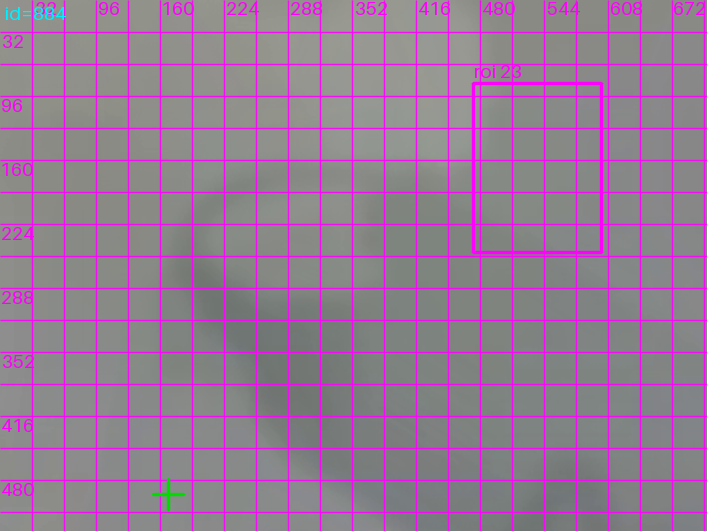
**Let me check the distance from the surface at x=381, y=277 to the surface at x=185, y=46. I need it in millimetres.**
~81 mm

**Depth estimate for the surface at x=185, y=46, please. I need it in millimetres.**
~320 mm

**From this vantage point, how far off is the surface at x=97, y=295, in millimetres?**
~287 mm

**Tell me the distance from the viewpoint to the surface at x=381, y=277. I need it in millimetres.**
~295 mm

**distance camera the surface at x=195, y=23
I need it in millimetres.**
~324 mm

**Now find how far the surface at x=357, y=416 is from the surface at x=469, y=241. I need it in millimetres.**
~54 mm

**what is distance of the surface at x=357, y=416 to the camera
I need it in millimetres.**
~280 mm

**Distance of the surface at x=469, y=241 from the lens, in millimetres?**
~303 mm

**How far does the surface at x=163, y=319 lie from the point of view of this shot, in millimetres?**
~285 mm

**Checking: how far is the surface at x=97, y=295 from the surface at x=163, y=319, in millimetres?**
~16 mm

